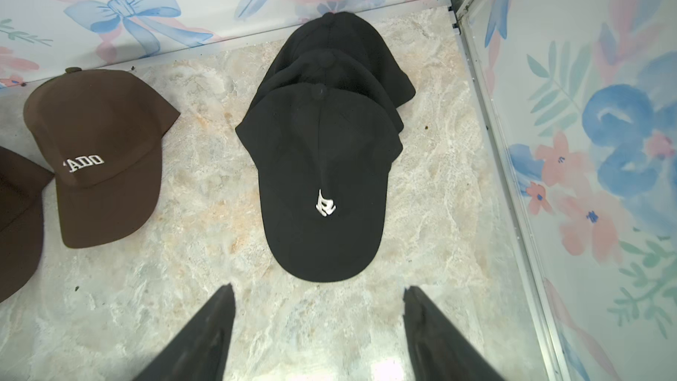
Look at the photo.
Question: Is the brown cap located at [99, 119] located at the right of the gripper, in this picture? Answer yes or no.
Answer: No

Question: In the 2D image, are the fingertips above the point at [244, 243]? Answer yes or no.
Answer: No

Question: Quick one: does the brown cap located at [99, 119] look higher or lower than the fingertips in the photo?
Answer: Higher

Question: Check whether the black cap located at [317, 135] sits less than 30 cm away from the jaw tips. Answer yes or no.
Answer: Yes

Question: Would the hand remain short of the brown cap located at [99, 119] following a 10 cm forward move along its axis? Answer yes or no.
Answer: Yes

